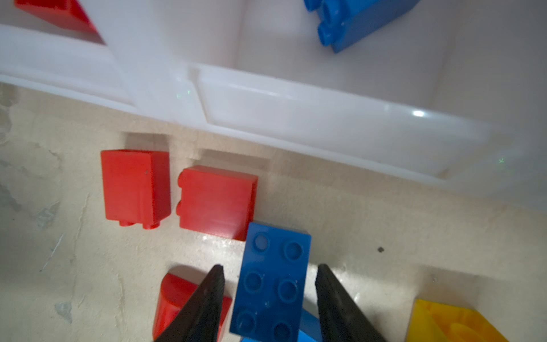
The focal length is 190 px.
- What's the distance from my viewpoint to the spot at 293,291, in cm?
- About 9.1 cm.
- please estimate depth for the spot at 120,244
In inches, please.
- About 5.3 in.
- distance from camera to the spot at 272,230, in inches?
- About 3.8 in.
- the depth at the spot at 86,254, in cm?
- About 13.9 cm.
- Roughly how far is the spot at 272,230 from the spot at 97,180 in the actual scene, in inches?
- About 4.9 in.
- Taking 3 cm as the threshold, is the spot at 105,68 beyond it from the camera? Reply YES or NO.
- YES.
